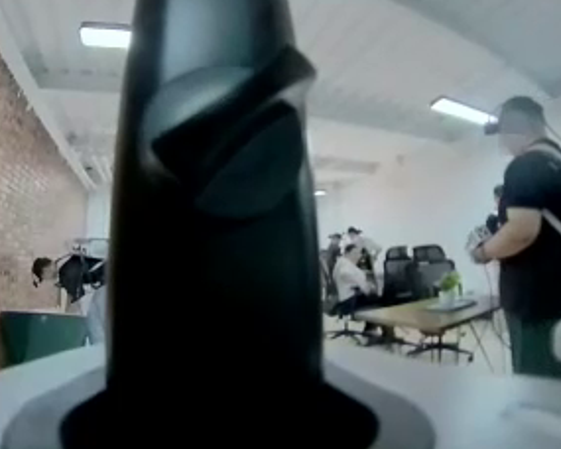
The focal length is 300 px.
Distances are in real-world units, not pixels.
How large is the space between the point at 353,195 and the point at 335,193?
33.1 cm

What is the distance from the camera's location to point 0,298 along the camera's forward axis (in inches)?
57.41

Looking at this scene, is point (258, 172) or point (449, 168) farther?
point (449, 168)

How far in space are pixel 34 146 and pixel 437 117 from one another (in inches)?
174.55

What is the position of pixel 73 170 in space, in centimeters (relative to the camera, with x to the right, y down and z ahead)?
(-270.1, -68.9, 324.5)

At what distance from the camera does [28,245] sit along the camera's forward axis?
1.965 meters

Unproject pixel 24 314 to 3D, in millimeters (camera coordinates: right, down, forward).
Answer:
(-1605, 649, 1448)

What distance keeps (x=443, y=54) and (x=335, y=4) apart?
1.179 metres

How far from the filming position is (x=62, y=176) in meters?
2.844

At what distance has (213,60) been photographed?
0.214 ft

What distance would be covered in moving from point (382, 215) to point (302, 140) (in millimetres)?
4993

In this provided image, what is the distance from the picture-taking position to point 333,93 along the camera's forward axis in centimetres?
287.3

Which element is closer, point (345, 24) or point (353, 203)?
point (345, 24)

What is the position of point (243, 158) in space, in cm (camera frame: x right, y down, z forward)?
(-0.8, -1.5, 6.6)

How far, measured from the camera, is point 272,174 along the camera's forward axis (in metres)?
0.070

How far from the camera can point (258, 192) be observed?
2.72 inches

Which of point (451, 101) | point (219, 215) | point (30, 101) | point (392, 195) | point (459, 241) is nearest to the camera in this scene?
point (219, 215)

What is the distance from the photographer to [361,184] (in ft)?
16.904

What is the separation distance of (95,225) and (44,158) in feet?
5.861

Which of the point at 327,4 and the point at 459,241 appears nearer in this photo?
the point at 327,4

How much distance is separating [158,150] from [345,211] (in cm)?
539.9

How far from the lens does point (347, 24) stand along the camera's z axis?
1.927 meters

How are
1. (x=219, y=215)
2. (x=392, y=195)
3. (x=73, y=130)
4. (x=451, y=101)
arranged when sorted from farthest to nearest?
(x=392, y=195) → (x=73, y=130) → (x=451, y=101) → (x=219, y=215)
